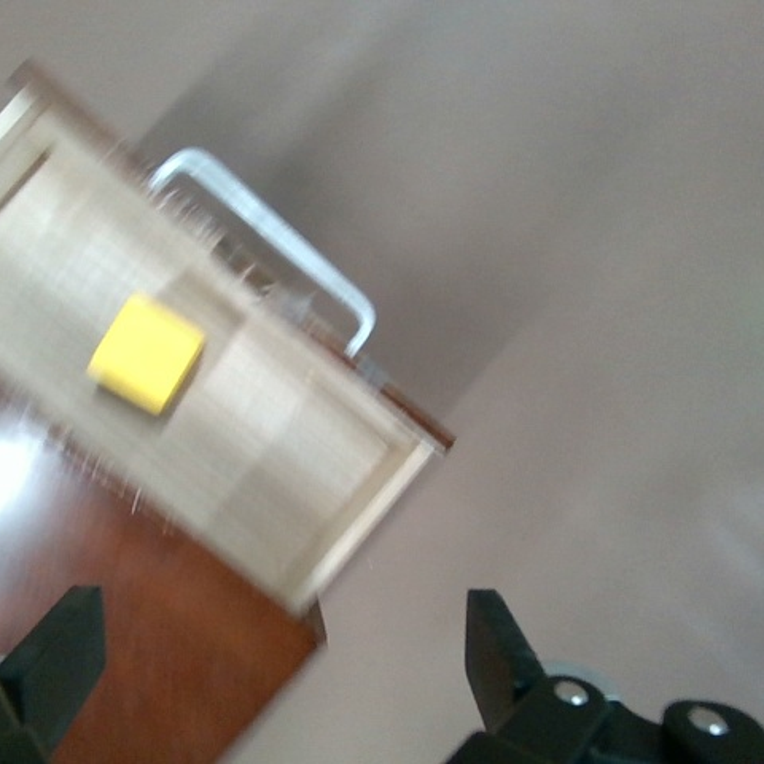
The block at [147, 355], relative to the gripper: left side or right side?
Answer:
left
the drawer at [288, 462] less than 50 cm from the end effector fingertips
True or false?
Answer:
true
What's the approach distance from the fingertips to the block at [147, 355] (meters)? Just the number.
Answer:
0.212
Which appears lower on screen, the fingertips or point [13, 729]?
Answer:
point [13, 729]
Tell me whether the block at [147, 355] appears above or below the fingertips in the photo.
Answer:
above
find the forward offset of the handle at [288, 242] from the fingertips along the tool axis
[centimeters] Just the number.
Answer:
38.7
